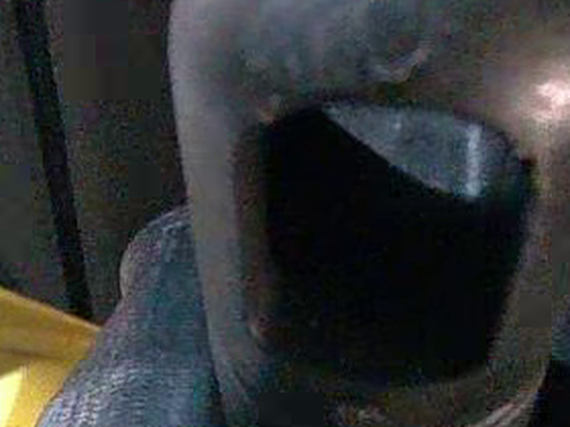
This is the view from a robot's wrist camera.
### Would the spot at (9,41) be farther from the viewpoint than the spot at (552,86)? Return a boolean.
True

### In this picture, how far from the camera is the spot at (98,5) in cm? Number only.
54.8

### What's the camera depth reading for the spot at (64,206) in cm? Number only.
66.8

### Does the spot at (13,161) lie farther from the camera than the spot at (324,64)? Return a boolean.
True

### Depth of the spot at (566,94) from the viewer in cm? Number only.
6.1

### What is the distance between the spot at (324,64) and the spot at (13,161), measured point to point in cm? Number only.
58.4

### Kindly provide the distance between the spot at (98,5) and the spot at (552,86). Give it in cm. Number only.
52.5

